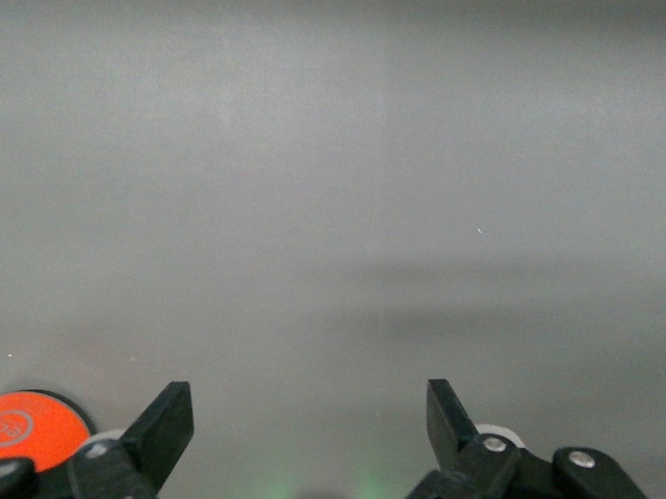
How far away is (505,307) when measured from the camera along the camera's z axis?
1.963 ft

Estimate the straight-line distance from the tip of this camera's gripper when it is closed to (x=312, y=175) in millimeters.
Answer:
422

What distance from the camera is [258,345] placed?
0.607 metres

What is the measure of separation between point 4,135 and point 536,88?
27.90 inches

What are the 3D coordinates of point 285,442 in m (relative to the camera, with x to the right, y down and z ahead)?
(-0.082, 0.304, 0.647)

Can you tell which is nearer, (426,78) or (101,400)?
(426,78)

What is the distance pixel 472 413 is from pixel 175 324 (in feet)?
1.581

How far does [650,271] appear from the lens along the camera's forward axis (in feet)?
1.929

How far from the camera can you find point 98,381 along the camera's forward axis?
618mm

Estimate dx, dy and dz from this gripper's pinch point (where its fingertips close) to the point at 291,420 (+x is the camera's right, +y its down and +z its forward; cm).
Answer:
(-6.0, 20.2, 47.4)

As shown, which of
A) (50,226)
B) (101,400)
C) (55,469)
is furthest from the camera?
(101,400)

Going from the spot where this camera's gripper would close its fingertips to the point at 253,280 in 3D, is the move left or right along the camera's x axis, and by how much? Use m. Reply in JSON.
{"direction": "left", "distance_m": 0.109}

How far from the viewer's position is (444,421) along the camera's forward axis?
124 millimetres

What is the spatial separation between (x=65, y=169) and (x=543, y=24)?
660mm

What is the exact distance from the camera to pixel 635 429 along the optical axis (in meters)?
0.648

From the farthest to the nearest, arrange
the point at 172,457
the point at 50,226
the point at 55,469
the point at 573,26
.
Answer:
the point at 50,226 > the point at 573,26 > the point at 172,457 > the point at 55,469

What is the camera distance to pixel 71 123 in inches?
20.89

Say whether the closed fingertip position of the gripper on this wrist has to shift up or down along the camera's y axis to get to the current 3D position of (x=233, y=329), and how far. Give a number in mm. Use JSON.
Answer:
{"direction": "down", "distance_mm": 50}

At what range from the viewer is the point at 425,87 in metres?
0.526

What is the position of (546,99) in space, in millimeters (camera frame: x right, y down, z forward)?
(279, -206, 531)

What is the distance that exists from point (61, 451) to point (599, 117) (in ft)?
2.877

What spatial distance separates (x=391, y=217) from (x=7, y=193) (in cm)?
53.1

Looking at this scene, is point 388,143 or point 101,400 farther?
point 101,400

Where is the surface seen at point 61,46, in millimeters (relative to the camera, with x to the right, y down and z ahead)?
(-349, -265, 509)

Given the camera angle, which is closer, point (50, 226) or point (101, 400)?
point (50, 226)

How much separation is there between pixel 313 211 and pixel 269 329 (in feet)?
0.619

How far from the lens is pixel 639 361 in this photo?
62.0cm
